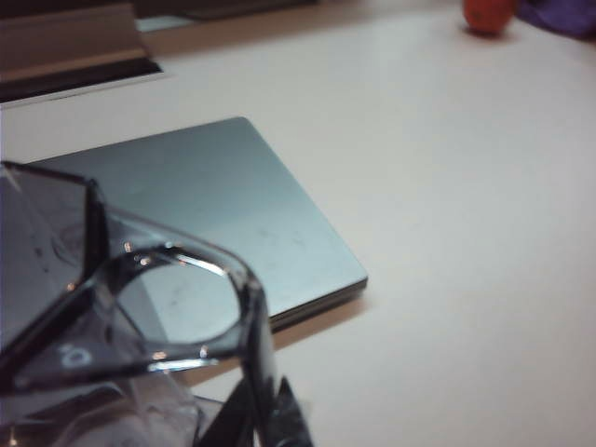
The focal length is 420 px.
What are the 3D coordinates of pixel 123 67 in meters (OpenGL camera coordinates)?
(-0.234, 0.202, -0.545)

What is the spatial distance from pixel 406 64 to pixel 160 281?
446 millimetres

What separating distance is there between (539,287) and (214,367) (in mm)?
227

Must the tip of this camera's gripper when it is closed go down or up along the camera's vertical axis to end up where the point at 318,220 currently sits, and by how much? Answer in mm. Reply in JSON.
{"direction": "up", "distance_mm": 41}

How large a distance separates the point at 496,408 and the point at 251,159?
0.257 m

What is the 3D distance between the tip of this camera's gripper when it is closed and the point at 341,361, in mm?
168

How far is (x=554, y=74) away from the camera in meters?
0.552

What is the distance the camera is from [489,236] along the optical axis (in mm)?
335

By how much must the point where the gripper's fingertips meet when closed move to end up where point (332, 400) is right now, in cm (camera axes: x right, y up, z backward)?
(2.4, -6.1, -14.2)

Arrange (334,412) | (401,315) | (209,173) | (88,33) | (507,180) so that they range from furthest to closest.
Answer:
(88,33), (507,180), (209,173), (401,315), (334,412)

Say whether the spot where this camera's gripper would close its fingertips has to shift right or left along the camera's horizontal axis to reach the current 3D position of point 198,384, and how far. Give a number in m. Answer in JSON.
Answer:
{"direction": "left", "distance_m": 0.051}

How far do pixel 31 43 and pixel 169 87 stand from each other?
18.7cm

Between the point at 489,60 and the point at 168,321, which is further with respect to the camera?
the point at 489,60

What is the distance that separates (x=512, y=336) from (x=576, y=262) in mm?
96

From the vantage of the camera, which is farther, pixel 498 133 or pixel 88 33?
pixel 88 33

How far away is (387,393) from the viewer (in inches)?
9.50

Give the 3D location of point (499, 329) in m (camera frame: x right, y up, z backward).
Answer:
(0.125, -0.068, -0.274)

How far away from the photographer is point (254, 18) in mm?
678

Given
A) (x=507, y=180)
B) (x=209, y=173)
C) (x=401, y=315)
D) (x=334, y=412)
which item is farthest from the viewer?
(x=507, y=180)

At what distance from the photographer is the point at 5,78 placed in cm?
52.0

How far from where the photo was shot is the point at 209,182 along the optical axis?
344 millimetres

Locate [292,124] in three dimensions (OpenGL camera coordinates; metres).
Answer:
(-0.014, 0.107, -0.451)

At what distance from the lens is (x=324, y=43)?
0.612 meters

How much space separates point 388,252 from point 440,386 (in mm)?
105

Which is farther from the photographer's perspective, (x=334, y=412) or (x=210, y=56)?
(x=210, y=56)

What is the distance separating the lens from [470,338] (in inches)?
10.57

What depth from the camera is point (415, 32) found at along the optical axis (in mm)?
651
